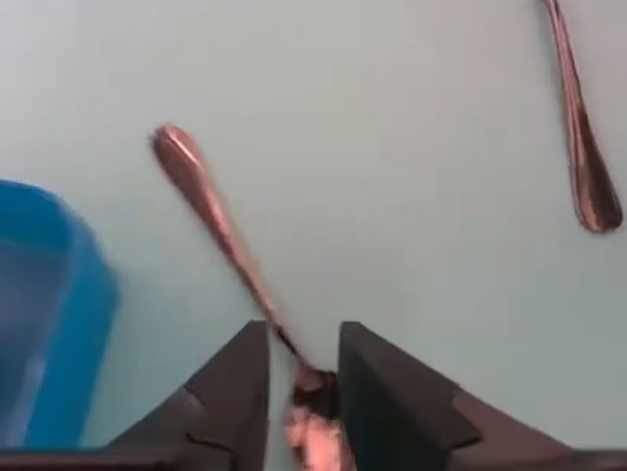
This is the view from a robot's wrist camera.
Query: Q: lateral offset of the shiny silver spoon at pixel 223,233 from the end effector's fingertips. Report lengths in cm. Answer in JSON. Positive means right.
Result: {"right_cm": -2.5}
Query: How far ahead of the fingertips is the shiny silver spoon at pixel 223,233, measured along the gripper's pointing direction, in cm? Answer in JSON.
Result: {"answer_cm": 10.9}
